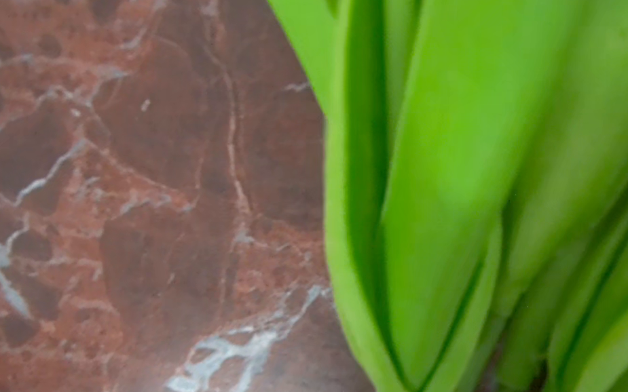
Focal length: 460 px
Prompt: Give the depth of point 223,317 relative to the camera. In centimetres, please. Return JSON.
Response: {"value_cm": 11.3}

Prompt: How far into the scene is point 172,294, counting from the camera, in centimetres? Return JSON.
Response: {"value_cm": 11.6}

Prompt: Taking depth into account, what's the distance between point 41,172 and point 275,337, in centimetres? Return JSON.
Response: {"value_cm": 6.6}

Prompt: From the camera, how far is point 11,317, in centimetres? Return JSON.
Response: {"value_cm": 12.7}

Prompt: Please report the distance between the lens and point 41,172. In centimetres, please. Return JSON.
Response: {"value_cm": 12.2}

